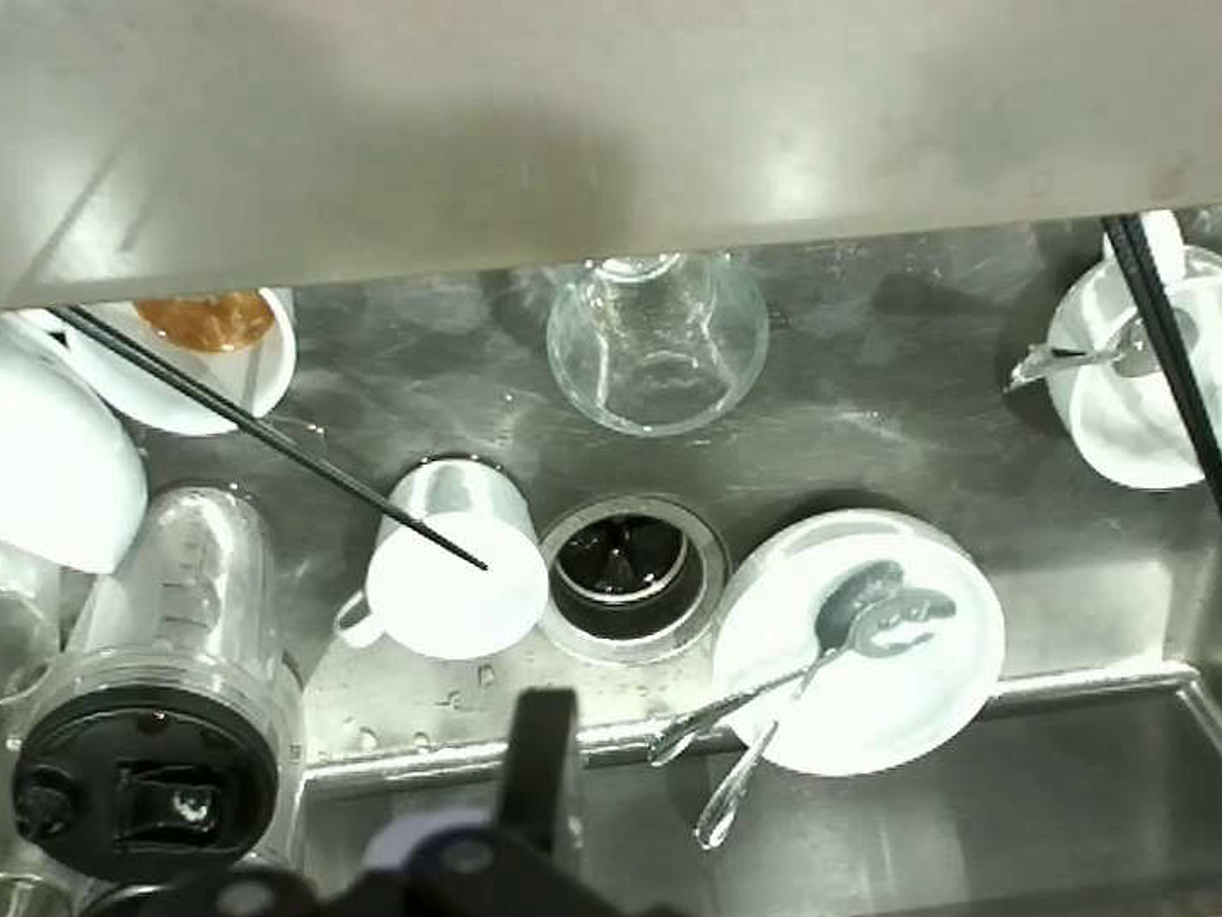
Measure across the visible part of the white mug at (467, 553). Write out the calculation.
Physical span ≈ 10.1 cm
Opposite edges: (421, 655), (503, 474)
Span in the image = sqrt((503 - 421)^2 + (655 - 474)^2) = 199 px
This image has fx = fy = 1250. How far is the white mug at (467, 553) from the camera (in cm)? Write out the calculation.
Distance from the camera = focal length * physical span / span in the image = 1250 * 10.1 / 199 = 63.4 cm
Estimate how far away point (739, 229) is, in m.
0.400
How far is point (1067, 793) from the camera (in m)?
0.756
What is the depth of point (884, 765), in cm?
73.4
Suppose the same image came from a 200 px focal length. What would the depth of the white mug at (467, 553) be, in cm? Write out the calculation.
Distance from the camera = focal length * physical span / span in the image = 200 * 10.1 / 199 = 10.2 cm
